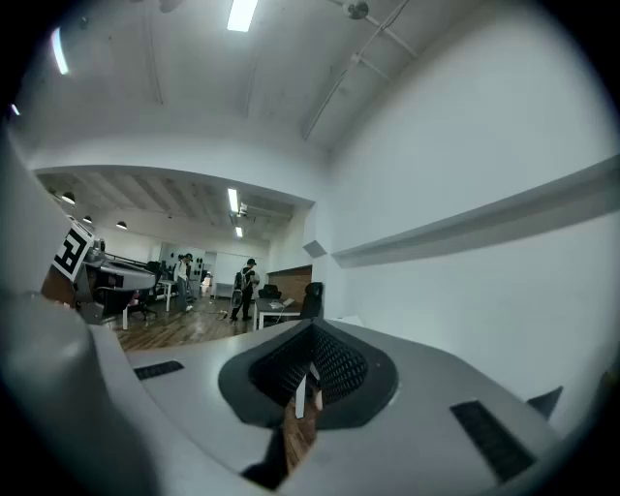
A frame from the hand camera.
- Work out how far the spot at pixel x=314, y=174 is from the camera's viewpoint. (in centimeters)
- 179.7 cm or so.
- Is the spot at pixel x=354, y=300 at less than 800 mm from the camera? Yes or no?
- no
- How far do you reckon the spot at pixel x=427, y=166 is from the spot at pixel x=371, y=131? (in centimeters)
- approx 84.6 cm
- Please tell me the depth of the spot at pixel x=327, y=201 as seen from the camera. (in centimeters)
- The spot at pixel x=327, y=201 sits about 174.5 cm away.
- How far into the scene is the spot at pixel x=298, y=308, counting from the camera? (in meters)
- Roughly 2.083 m.
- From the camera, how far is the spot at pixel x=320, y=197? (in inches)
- Estimated at 68.3 in.
